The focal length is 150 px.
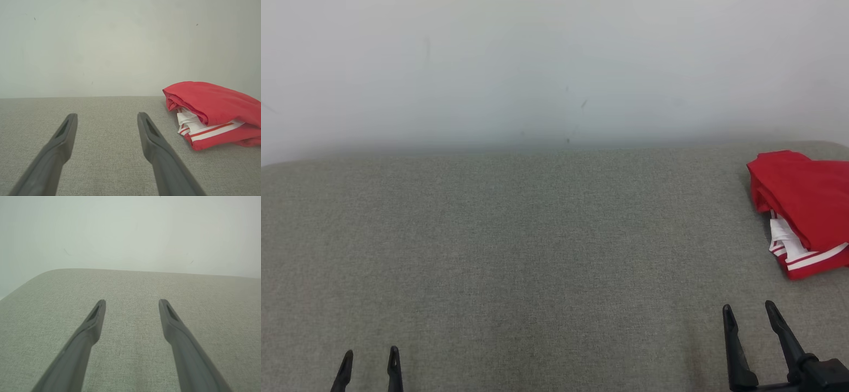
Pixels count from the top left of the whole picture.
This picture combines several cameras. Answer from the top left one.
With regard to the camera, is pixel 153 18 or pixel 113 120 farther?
pixel 153 18

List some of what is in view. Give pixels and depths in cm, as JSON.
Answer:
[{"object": "garment", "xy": [222, 114], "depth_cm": 26.2}]

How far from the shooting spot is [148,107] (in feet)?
1.324

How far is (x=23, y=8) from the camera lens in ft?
1.718

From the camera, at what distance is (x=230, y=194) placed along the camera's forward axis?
7.63 inches

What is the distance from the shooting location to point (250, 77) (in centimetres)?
64.2

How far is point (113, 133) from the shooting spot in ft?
0.948

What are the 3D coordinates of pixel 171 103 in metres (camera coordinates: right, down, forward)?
(0.094, 0.014, 0.363)

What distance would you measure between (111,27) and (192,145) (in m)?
0.484

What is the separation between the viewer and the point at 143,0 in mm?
540

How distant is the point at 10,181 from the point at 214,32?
703 millimetres

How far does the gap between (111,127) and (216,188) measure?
0.198 m

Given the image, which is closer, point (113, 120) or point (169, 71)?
point (113, 120)

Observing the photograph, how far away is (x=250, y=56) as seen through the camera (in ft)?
2.014

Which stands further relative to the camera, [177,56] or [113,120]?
[177,56]

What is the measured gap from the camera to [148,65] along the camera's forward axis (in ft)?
2.016

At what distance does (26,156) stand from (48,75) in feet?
1.526

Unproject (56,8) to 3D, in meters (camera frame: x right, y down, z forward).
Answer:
(-0.264, -0.315, 0.532)
